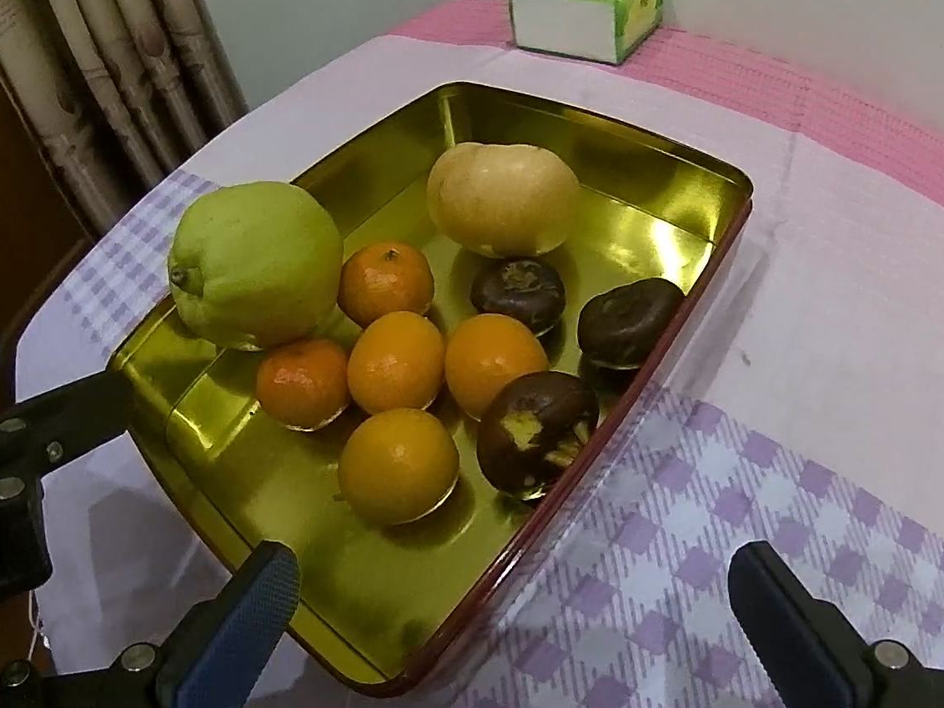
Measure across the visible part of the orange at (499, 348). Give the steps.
Real size ~ 3.3 cm
Edges: (448, 385), (527, 328)
Size in the image = sqrt((527 - 448)**2 + (385 - 328)**2) = 97 px
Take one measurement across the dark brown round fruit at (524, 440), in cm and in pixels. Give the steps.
Real size ~ 4.1 cm
Edges: (491, 483), (575, 377)
Size in the image = sqrt((575 - 491)**2 + (483 - 377)**2) = 135 px
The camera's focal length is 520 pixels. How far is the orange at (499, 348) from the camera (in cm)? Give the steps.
Distance = focal length * real size / size in the image = 520 * 3.3 / 97 = 17.7 cm
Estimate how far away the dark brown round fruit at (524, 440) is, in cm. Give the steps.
Distance = focal length * real size / size in the image = 520 * 4.1 / 135 = 15.8 cm
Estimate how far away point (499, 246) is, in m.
0.202
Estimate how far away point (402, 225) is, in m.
0.252
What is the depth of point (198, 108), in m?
0.813
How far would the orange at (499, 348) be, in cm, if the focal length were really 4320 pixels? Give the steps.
Distance = focal length * real size / size in the image = 4320 * 3.3 / 97 = 147.0 cm
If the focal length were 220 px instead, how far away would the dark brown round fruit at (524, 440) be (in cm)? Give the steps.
Distance = focal length * real size / size in the image = 220 * 4.1 / 135 = 6.7 cm
